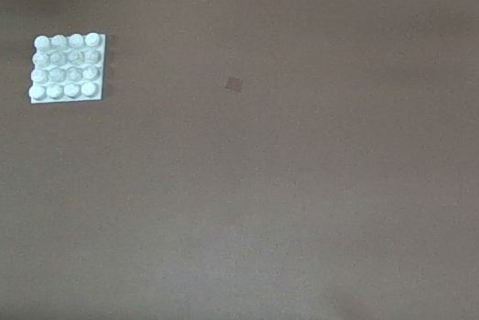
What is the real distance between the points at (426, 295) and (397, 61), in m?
0.414
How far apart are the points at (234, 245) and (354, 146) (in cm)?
27.0
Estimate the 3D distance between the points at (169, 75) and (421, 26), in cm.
48.6
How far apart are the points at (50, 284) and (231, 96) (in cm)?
43.3
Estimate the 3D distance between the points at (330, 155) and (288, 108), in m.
0.116
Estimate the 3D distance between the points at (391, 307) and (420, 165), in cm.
24.3
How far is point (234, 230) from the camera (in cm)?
102.5
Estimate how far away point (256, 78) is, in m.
1.116
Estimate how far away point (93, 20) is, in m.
1.150
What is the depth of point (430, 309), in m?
0.986
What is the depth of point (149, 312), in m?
0.983
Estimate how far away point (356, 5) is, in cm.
116.4
